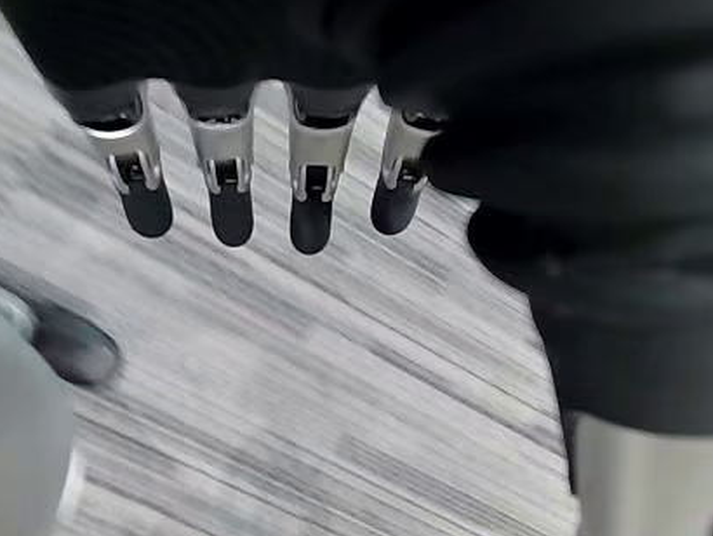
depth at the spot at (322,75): 8.3 cm
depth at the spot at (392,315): 65.4 cm
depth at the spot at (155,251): 58.9 cm
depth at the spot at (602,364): 6.3 cm
